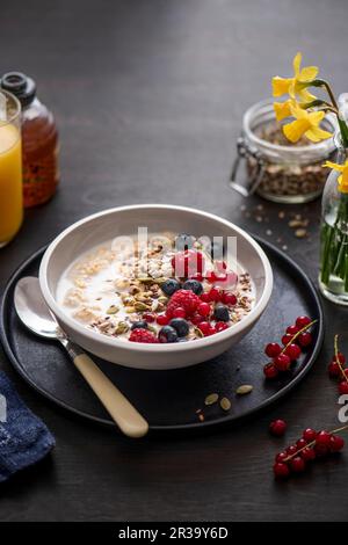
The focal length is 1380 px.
- Does the glass jar with metal clasp appear closer to the camera than the red currant bunch at pixel 288,347 in this picture? Answer in JSON.
- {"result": false}
- So how far away from us is the bowl of muesli at pixel 156,285 in this picture, in centimetres? Answer in JSON.
- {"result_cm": 104.2}
- Now find how far the bowl of muesli at pixel 156,285 is from the red currant bunch at pixel 288,347. In centimetres, please. Answer in JSON.
- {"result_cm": 11.0}
